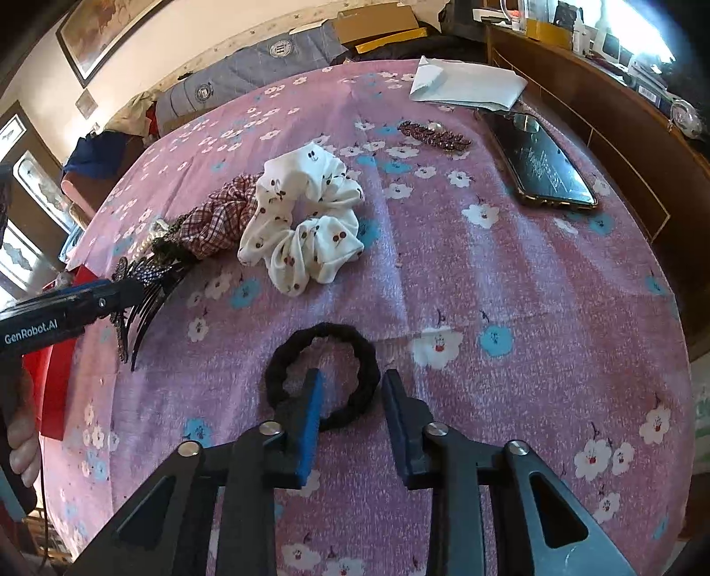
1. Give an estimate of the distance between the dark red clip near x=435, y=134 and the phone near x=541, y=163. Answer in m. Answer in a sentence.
The actual distance between the dark red clip near x=435, y=134 and the phone near x=541, y=163 is close to 0.100 metres.
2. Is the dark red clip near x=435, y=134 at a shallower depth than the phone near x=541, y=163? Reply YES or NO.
NO
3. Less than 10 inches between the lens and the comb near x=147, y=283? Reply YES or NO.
YES
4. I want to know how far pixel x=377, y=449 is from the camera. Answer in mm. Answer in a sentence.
From the viewpoint of this photo, pixel x=377, y=449 is 113 millimetres away.
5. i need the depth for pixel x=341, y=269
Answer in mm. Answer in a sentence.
Pixel x=341, y=269 is at a depth of 162 millimetres.
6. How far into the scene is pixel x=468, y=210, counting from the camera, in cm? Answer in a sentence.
Along the camera's viewing axis, pixel x=468, y=210 is 16.3 centimetres out.
